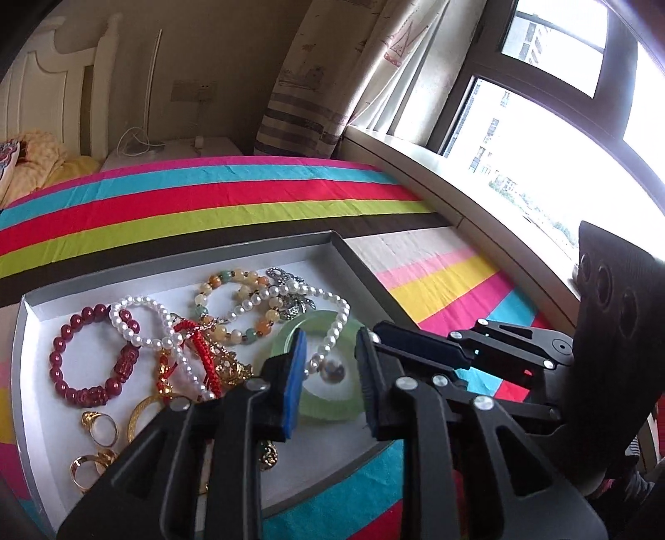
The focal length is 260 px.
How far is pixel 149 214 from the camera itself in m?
0.229

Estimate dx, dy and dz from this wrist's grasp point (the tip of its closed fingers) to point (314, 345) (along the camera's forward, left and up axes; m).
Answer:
(0.046, 0.012, -0.016)

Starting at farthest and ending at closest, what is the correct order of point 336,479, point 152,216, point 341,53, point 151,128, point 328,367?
point 151,128 > point 341,53 > point 152,216 > point 328,367 > point 336,479

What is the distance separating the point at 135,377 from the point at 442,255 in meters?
0.386

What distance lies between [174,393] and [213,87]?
106.0 cm

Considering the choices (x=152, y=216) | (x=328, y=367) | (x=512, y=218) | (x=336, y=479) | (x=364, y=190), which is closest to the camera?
(x=336, y=479)

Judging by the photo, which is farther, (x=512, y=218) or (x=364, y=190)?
(x=512, y=218)

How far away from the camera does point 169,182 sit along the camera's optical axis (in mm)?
284

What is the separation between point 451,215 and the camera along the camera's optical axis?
1.553 feet

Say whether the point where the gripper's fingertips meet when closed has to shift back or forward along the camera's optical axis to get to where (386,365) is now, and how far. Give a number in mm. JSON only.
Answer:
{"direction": "back", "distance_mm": 39}

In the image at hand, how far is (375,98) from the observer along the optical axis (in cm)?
58.3

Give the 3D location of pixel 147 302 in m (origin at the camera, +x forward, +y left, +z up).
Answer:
(0.153, 0.136, -0.021)

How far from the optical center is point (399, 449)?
5.50 inches

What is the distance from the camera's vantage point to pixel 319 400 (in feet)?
0.435

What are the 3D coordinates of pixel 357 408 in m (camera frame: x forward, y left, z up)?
(0.137, -0.015, -0.080)

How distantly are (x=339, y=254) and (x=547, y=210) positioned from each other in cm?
86.3

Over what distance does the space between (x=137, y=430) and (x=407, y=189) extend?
59.4cm

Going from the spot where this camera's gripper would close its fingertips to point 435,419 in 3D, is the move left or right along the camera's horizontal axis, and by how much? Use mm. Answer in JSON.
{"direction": "right", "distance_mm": 30}

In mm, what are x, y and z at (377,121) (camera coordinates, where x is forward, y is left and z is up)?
(690, -141, 472)

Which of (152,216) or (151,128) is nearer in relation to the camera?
(152,216)

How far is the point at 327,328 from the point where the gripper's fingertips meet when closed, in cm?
4.6

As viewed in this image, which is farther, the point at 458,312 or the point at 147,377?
the point at 458,312

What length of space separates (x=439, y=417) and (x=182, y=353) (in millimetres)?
141

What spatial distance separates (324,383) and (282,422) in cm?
9.7

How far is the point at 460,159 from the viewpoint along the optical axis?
835mm

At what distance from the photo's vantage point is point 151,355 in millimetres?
131

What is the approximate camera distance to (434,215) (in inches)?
18.52
